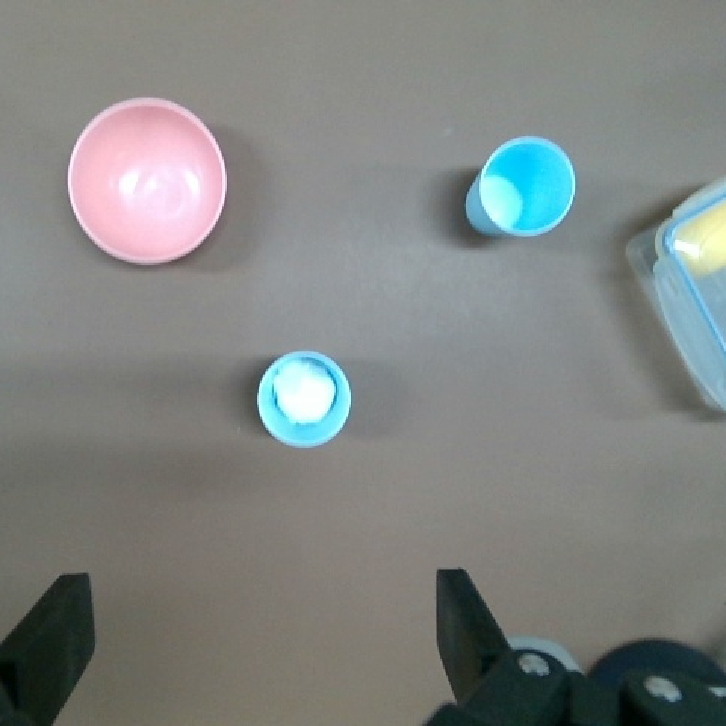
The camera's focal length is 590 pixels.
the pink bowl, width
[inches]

5.2

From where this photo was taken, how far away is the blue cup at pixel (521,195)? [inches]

20.9

